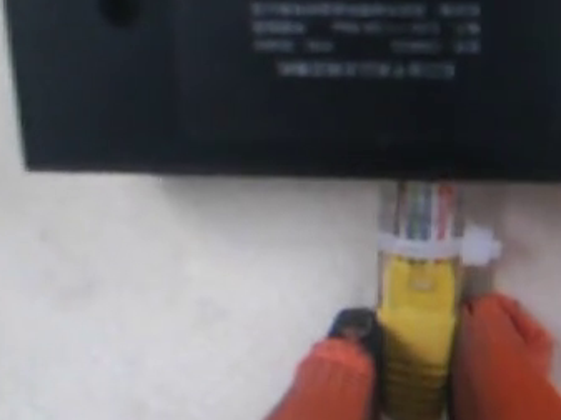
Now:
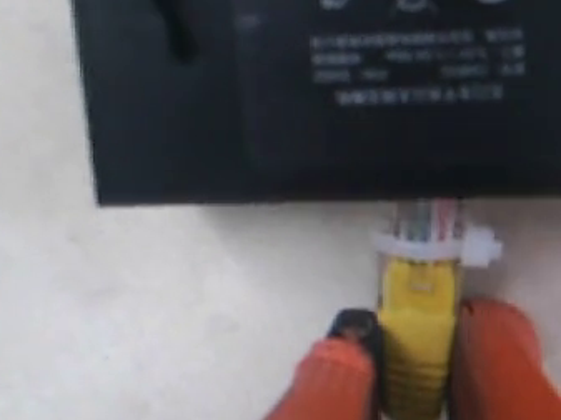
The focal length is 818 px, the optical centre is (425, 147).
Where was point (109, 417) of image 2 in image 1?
[107, 419]
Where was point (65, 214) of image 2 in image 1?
[33, 209]
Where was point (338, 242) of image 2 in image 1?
[321, 210]
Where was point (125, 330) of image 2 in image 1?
[111, 327]
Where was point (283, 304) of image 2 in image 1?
[271, 282]
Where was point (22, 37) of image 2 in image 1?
out of view
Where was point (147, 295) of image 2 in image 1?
[128, 287]
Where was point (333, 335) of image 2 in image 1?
on the gripper
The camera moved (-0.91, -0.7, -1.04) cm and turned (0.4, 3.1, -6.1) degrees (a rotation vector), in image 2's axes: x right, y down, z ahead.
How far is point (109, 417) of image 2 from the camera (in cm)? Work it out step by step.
In image 1: (107, 419)
Lens distortion: small
Corrected for the turn = (107, 419) rotated by (-0.4, -3.1, 6.1) degrees = (26, 393)
Parallax in x = 26 - 109 = -83 px
Pixels from centre = 26 - 425 = -399 px
Depth = (focal length * move right - pixels from centre * move ahead) / parallax = (818 * (-0.91) - (-399) * (-1.04)) / (-83) = (-744.38 - 414.96) / (-83) = -1159.34 / (-83) = 14.0 cm
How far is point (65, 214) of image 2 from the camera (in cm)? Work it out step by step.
In image 1: (33, 209)
Lens distortion: small
Corrected for the turn = (33, 209) rotated by (-0.4, -3.1, 6.1) degrees = (-28, 171)
Parallax in x = -28 - 65 = -93 px
Pixels from centre = -28 - 425 = -453 px
Depth = (focal length * move right - pixels from centre * move ahead) / parallax = (818 * (-0.91) - (-453) * (-1.04)) / (-93) = (-744.38 - 471.12) / (-93) = -1215.5 / (-93) = 13.1 cm
